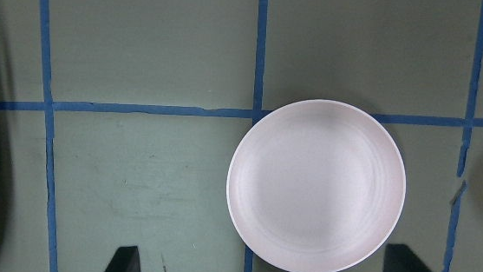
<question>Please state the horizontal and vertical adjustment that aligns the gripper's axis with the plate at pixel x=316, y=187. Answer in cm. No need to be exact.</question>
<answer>8 right, 6 down</answer>
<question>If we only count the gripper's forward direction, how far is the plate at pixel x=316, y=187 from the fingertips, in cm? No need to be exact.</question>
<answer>31</answer>
